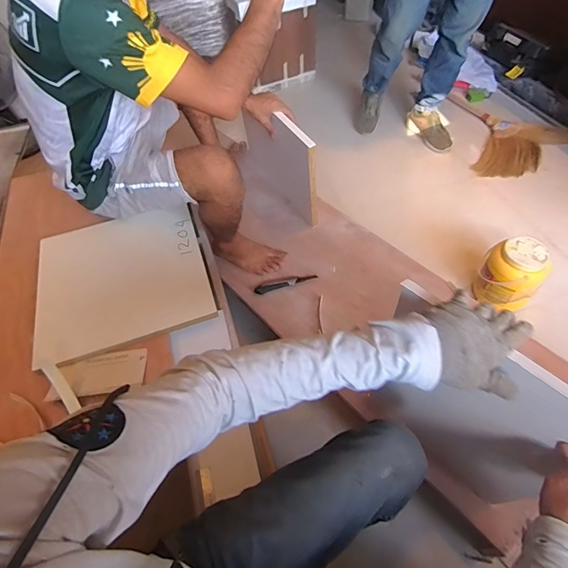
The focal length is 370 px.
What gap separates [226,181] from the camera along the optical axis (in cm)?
78.6

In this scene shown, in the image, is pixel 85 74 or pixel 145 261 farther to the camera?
pixel 145 261

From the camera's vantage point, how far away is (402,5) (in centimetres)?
123.4

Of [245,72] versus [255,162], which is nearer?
[245,72]

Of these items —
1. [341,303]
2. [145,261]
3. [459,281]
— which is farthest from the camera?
[459,281]

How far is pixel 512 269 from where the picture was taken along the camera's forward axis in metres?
1.015

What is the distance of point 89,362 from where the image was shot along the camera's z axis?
0.779m

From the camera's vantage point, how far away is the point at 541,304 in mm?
1295

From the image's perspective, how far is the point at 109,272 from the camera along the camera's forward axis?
934 millimetres

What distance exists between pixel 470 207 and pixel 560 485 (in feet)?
3.972

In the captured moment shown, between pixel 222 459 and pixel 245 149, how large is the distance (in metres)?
1.178

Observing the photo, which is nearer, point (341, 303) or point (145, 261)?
point (145, 261)

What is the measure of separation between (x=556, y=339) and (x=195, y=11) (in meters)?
2.198

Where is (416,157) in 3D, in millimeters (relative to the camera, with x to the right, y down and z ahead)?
(601, -573, 1659)

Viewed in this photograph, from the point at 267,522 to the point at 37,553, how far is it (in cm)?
33.9

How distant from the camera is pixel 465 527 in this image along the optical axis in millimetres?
838

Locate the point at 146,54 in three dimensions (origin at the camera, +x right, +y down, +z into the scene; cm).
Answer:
(-24.4, -40.7, 65.0)

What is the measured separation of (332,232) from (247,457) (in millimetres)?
810

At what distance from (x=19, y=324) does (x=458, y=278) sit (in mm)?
1269

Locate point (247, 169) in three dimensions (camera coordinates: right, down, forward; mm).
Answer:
(-146, -451, 1446)

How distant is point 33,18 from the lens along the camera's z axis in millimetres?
634

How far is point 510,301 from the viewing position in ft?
3.577

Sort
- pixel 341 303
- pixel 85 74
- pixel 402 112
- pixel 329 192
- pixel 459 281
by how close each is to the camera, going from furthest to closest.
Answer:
pixel 402 112
pixel 329 192
pixel 459 281
pixel 341 303
pixel 85 74
